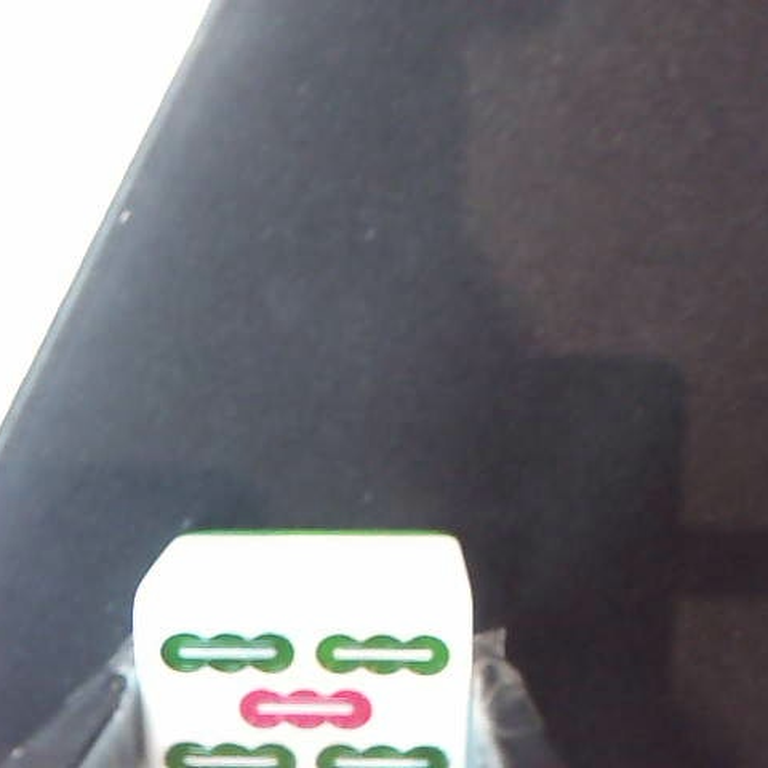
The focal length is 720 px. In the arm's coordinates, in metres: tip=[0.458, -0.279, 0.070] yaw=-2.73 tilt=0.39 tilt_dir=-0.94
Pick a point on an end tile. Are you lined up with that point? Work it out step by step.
End tile: at (304, 671)
Going straight down, the gripper lands at: (307, 676)
Gap right in the picture ~ 0.000 m
Gap up in the picture ~ 0.002 m
Picture right, in the arm's axes = (cos(yaw), sin(yaw)) = (cos(-2.73), sin(-2.73)) = (-0.916, -0.400)
Picture up, in the arm's axes = (-sin(yaw), cos(yaw)) = (0.400, -0.916)
Move = gap right * picture right + gap up * picture up = 0.000 * (-0.916, -0.400) + 0.002 * (0.400, -0.916) = (0.001, -0.002) m
New position = tip + move = (0.458, -0.279) + (0.001, -0.002) = (0.459, -0.281) m
Length of the move = sqrt(0.001**2 + (-0.002)**2) = 0.002 m
Lined up (within 0.02 m)? 0.002 < 0.02, so yes
